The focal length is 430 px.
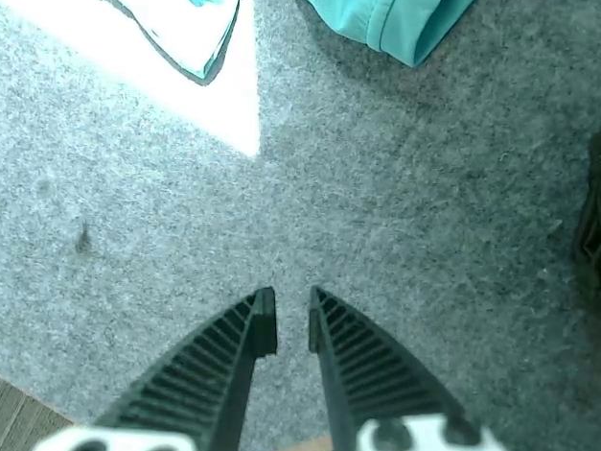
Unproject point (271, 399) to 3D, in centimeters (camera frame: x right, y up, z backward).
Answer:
(-1.7, -10.2, -25.3)

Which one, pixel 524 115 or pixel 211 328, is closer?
pixel 211 328

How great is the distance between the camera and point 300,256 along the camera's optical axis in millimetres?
247

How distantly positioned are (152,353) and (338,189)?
0.15 metres

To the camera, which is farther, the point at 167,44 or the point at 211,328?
the point at 167,44

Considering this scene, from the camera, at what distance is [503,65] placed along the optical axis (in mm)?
231

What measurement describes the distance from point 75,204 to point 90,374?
4.04 inches

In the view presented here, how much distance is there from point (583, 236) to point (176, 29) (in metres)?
0.24

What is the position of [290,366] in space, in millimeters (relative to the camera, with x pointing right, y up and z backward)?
(-6, -82, -251)

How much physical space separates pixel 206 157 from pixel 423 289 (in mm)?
143

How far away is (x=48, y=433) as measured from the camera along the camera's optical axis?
1004mm

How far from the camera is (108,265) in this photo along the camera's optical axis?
258mm

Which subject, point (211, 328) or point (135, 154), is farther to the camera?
point (135, 154)

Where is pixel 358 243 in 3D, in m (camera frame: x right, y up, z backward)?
(0.032, -0.010, -0.243)

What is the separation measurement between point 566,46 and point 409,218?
0.393ft

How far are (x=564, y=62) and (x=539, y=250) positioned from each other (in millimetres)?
100

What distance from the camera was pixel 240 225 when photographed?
24.9 centimetres

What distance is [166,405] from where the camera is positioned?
0.08 metres

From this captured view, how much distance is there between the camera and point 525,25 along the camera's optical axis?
229 mm

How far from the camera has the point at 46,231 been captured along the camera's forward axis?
0.26 meters

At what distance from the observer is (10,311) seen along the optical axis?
26.4cm
